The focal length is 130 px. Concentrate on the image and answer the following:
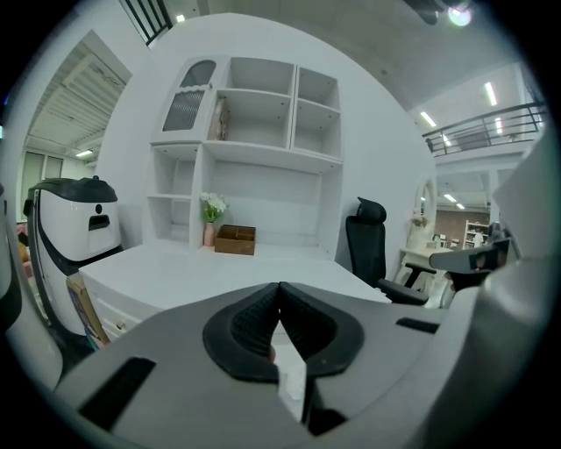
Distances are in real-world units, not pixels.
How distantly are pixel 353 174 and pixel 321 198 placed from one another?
13.58 inches

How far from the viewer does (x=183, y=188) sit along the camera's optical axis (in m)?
0.68

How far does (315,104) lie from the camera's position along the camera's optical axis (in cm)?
54.0

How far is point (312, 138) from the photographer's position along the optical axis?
2.559 ft

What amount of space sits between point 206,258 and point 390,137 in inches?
66.97

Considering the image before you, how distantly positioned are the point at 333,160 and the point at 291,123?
26.8 centimetres

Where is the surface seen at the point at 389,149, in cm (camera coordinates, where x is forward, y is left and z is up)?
(90.3, -101.1, 67.2)

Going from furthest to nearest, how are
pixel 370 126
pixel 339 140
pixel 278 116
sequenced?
pixel 370 126, pixel 278 116, pixel 339 140

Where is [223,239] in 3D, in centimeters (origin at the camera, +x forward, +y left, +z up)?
(58.3, 25.3, -7.8)

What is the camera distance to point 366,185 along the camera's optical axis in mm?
900

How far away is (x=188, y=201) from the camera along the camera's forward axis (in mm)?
709

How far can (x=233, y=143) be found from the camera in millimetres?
500

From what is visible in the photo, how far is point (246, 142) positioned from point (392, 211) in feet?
4.32

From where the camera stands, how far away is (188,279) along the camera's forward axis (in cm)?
32.7

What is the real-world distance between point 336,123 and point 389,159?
73.5 centimetres

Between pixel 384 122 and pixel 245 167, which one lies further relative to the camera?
pixel 384 122

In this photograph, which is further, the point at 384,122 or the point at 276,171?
the point at 384,122

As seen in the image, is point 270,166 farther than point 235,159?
Yes

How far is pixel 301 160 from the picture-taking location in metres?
0.62

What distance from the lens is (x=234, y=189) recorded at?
0.74 meters

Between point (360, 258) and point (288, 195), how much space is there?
60.7cm

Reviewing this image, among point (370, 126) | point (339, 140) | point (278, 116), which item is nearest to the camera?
point (339, 140)

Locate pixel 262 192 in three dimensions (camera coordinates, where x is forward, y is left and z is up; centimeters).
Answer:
(77.5, 9.7, 18.3)
